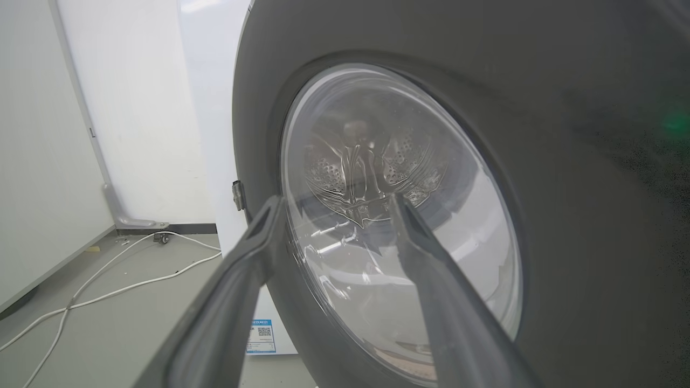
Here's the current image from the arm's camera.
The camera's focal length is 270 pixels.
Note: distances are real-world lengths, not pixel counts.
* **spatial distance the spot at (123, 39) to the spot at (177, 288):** 33 inches
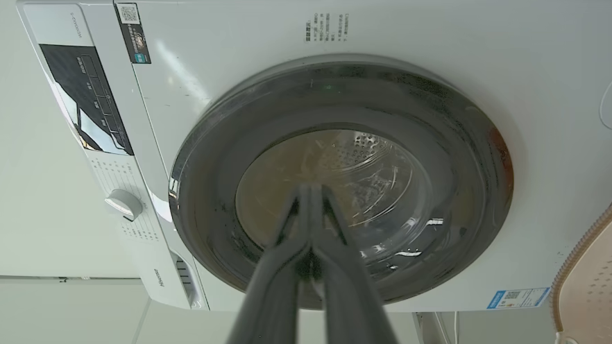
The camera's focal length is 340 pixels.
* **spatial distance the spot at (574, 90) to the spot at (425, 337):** 55 inches
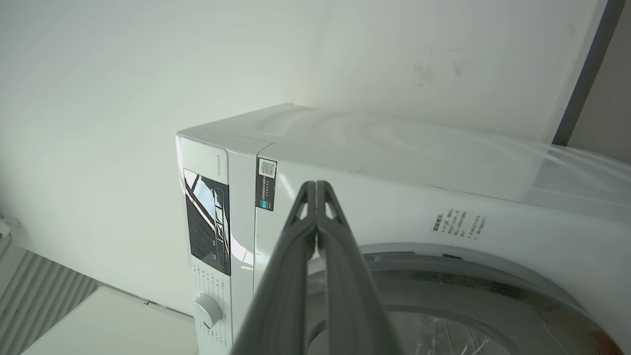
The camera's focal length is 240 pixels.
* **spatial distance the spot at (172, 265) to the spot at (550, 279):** 62 inches
